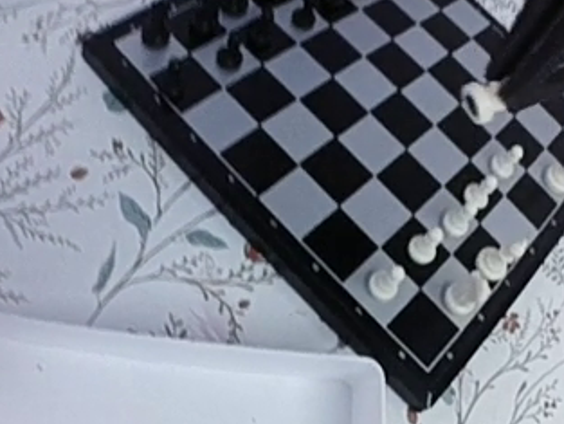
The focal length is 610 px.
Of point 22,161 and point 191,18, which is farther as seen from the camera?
point 191,18

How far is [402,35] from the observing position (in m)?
0.410

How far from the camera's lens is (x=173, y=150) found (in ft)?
1.125

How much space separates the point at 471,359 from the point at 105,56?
0.267 meters

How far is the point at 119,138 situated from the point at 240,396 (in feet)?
0.513

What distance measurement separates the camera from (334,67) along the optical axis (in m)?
0.379

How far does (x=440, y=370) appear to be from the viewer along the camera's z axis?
30.6 cm

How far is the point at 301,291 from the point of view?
1.048 feet

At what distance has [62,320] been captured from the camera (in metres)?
0.287

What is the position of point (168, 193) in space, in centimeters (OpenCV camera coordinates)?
(-6.2, -1.0, 33.1)

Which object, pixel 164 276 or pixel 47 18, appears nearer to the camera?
pixel 164 276

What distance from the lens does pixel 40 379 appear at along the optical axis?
0.883 ft

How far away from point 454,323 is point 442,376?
0.031 meters

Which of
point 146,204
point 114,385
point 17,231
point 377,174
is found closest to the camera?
point 114,385

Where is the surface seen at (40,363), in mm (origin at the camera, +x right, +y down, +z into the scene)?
(-116, 71, 272)

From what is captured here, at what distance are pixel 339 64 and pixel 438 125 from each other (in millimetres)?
74

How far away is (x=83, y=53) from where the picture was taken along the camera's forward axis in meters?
0.347

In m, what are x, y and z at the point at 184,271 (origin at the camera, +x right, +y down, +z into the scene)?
(-0.050, 0.030, 0.314)

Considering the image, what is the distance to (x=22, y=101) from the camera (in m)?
0.333

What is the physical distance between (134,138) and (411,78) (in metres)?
0.183

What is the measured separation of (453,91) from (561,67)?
6.76 inches

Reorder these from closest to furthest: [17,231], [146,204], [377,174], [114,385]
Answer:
[114,385] < [17,231] < [146,204] < [377,174]

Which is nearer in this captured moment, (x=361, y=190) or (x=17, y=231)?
(x=17, y=231)
